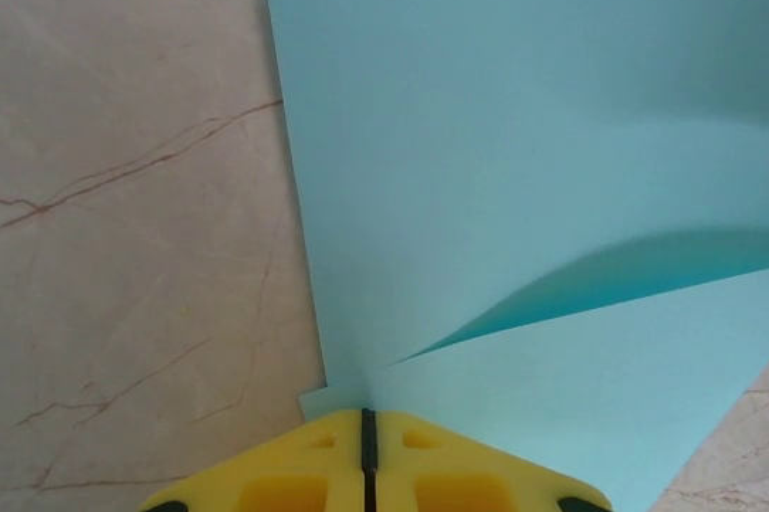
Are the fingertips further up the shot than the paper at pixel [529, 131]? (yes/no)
No.
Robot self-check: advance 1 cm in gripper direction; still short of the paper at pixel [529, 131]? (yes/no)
Yes.
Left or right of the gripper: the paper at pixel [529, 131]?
Right.
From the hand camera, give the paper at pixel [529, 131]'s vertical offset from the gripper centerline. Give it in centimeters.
4.6 cm up.
